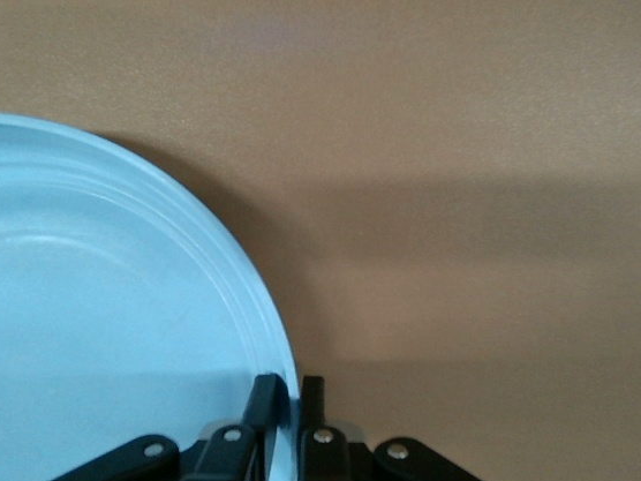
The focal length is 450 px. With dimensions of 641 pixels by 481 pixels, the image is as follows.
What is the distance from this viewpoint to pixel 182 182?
6.40 inches

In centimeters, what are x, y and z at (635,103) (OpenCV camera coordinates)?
(11.3, -4.9, 15.8)

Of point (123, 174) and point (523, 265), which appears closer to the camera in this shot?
point (123, 174)

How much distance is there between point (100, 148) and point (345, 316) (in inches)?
4.02

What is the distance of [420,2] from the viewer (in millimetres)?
153

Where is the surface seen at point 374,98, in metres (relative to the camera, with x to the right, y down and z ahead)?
(0.019, -0.050, 0.158)

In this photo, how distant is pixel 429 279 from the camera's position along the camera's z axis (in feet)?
0.55

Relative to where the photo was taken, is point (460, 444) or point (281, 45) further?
point (460, 444)

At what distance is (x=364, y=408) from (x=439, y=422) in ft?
0.10

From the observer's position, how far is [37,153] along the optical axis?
14.4 centimetres

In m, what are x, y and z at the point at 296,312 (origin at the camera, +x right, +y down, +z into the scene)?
(-0.009, 0.027, 0.170)

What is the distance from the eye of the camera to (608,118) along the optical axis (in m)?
0.16

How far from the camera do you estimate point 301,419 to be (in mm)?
130

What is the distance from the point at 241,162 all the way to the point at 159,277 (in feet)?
0.17

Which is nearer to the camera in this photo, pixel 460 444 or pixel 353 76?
pixel 353 76

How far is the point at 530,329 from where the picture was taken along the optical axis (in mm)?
172

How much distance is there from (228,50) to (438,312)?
0.12 m

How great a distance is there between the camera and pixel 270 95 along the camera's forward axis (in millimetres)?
158

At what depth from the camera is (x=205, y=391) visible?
0.16 m

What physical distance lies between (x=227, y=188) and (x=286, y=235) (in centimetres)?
2.7

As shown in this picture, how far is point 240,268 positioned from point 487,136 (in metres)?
0.10
